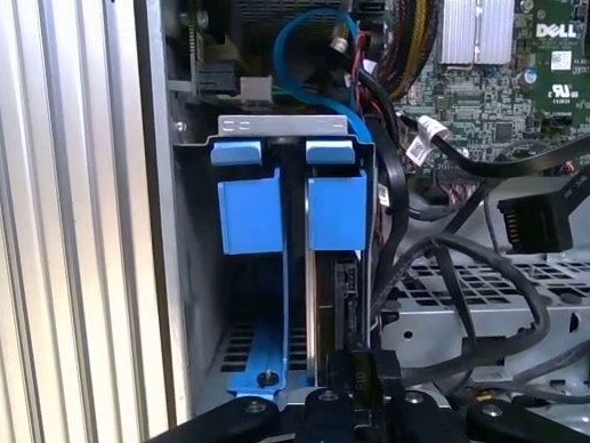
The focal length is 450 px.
Q: How far is it from the surface at [463, 78] over to the point seen at [332, 292], in centimeters? Answer in JSON.
A: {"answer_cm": 18.7}
Q: In this picture, how far from the camera is the point seen at [332, 292], in centimeters? Answer in JSON.
A: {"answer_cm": 17.0}
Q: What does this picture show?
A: It shows the inside of an open computer case with blue plastic drive holders, cables and a green circuit board, seen above a black gripper.
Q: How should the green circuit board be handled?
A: Gently, by its edges
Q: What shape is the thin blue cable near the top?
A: It bends round in a curved loop.
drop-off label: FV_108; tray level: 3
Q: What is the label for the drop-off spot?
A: The drop-off label is FV_108.
Q: Tell me the distance between the camera and the small black plug seen at [371, 369]. In centimeters, please. Answer in JSON.
A: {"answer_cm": 14.6}
